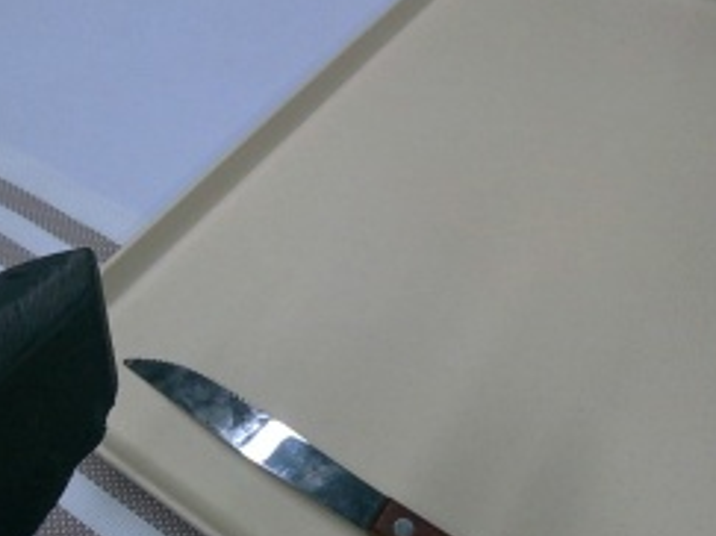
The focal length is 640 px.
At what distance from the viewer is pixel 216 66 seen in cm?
34.4

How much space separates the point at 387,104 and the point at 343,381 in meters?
0.151

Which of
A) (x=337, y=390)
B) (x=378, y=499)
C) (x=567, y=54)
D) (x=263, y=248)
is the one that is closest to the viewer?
(x=378, y=499)

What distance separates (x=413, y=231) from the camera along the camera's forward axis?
0.269 m

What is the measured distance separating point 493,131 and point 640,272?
9.7cm

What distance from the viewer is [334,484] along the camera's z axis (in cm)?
20.4

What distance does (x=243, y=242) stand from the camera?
26.8cm

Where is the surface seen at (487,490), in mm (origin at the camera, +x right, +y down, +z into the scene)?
(42, 72, 203)

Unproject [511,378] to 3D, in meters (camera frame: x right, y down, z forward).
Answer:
(0.055, 0.040, 0.226)

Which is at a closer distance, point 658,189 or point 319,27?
point 658,189

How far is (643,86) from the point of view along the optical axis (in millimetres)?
320

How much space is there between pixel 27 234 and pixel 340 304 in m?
0.141

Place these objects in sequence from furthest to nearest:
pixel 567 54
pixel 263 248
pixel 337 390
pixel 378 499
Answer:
pixel 567 54 > pixel 263 248 > pixel 337 390 > pixel 378 499

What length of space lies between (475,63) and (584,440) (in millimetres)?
205

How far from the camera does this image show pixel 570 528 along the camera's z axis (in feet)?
0.637

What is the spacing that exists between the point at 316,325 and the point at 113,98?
17.6 cm

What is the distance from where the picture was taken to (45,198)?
0.290 m

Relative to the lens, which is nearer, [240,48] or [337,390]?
[337,390]

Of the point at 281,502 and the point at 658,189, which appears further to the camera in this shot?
the point at 658,189

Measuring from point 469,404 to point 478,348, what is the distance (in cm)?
2.3

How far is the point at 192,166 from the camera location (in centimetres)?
29.9

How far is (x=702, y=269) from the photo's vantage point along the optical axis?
9.93 inches

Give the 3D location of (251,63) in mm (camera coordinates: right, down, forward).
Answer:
(-56, -108, 344)
